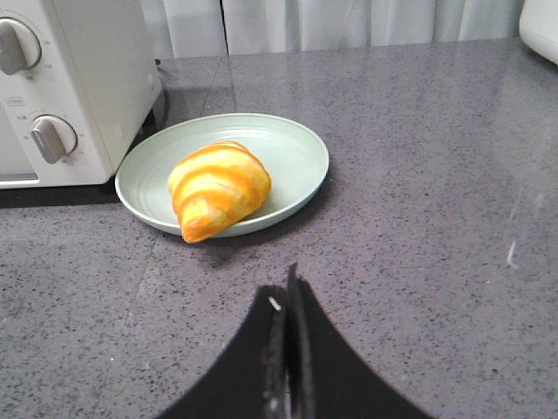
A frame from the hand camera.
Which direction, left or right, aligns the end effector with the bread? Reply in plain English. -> Going by the photo, left.
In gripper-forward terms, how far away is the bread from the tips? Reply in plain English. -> Approximately 20.1 centimeters.
